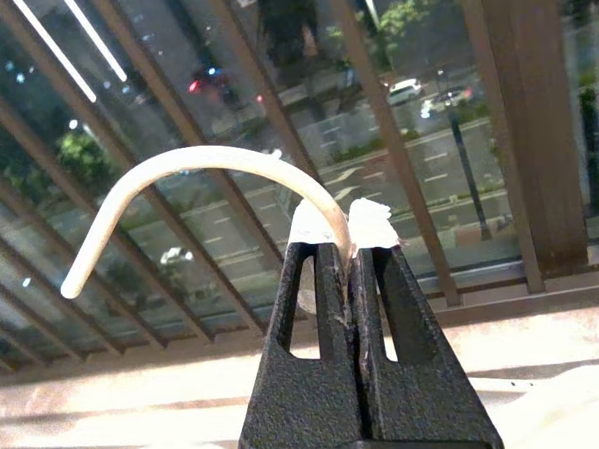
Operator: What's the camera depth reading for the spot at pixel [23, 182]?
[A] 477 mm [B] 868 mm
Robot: [B] 868 mm
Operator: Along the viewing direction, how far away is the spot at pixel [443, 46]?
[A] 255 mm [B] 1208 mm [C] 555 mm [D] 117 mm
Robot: [C] 555 mm
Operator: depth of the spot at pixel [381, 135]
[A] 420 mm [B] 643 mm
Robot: [B] 643 mm
